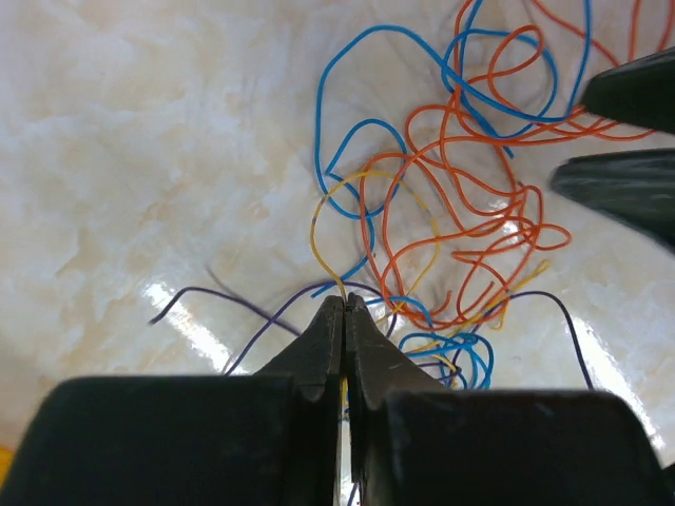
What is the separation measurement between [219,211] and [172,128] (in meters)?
0.042

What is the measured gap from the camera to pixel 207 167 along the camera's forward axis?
0.612ft

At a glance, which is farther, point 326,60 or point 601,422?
point 326,60

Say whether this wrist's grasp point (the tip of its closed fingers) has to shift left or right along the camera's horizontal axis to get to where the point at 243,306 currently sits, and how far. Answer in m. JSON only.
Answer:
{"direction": "left", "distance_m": 0.050}

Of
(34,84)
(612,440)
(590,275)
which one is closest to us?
(612,440)

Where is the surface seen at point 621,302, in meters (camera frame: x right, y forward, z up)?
(0.152, 0.222, -0.026)

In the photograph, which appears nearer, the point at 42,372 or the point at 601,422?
the point at 601,422

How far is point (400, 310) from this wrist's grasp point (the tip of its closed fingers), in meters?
0.069

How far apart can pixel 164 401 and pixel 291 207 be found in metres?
0.165

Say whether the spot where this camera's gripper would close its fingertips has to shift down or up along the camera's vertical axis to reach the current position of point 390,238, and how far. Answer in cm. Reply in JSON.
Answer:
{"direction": "up", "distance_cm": 2.6}

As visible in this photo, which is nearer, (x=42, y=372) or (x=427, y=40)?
(x=427, y=40)

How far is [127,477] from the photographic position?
29mm

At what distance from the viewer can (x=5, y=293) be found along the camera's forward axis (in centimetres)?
19.2

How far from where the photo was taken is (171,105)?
179 mm

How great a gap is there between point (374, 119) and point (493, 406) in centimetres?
17.2

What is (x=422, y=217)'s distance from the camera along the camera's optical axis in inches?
7.91

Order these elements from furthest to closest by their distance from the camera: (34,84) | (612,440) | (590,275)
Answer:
(590,275) → (34,84) → (612,440)

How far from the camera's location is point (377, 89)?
185mm

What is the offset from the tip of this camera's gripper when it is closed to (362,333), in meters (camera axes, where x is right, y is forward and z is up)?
(0.004, -0.045, -0.001)

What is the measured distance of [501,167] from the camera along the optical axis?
7.81 inches

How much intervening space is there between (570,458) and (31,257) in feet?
0.745

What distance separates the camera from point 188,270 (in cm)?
19.7

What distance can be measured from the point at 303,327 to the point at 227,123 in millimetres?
103

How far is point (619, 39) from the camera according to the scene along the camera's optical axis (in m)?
0.189

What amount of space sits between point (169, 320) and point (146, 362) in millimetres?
26

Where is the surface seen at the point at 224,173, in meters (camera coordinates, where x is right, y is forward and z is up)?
(-0.054, 0.188, 0.037)

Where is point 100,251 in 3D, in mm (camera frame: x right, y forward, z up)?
(-113, 191, 1)
